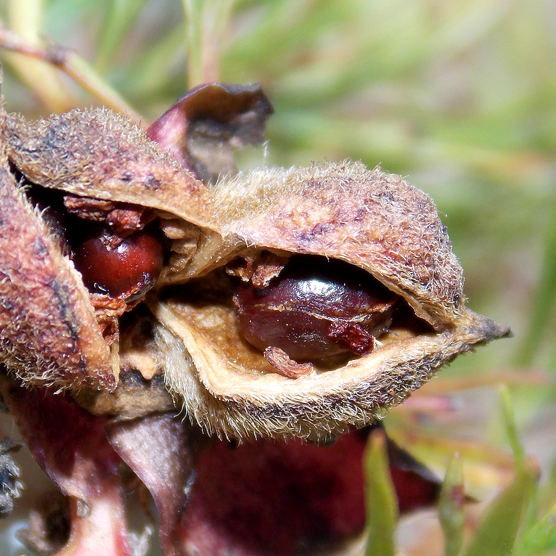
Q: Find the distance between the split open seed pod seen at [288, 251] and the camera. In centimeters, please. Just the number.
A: 5.8
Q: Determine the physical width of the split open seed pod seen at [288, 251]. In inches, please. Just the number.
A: 0.7
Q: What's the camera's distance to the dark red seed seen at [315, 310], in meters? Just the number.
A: 0.059
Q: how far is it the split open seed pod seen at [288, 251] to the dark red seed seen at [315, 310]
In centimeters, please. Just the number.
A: 0.4
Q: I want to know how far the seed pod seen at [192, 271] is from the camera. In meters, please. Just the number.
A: 0.061
